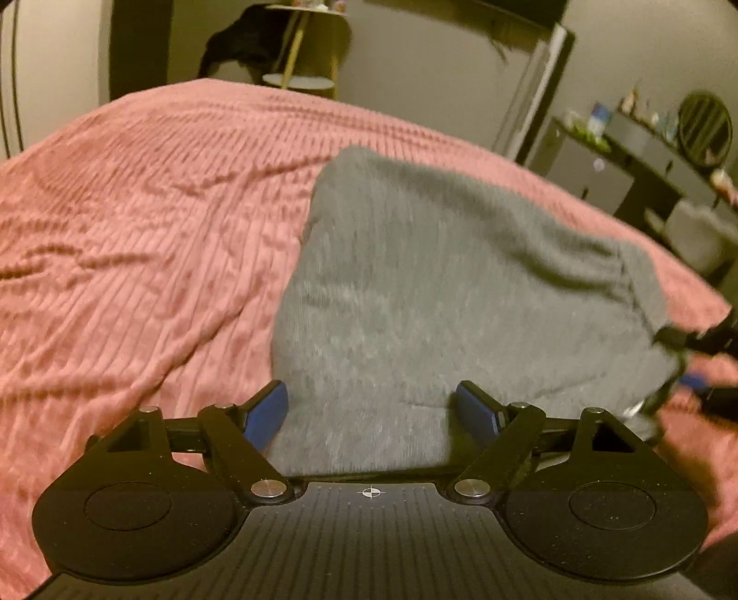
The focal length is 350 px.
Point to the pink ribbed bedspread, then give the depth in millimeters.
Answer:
[138,240], 250 millimeters

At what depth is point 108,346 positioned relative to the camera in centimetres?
18.0

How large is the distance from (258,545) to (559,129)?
5.625ft

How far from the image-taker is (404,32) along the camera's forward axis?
140.1cm

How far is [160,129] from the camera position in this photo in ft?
1.266

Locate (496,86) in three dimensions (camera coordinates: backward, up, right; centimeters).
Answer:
(-148.8, 118.7, 65.9)

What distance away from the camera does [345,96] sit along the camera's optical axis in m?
1.714

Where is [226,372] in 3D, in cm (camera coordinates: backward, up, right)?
(-19.7, -3.8, -9.0)

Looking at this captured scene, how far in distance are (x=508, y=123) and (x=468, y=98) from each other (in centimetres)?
25.4

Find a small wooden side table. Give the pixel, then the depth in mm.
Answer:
(300,81), 1492 mm

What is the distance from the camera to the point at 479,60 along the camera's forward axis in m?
1.417

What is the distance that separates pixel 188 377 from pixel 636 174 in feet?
5.860

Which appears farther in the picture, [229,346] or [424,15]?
[424,15]

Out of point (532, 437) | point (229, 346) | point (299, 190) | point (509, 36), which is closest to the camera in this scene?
point (532, 437)

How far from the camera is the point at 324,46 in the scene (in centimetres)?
147.0

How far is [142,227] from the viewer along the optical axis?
0.261 m

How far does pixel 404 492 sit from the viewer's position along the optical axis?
63mm

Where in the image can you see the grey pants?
(428, 295)

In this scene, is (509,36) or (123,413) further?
(509,36)

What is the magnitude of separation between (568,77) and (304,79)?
137.1cm
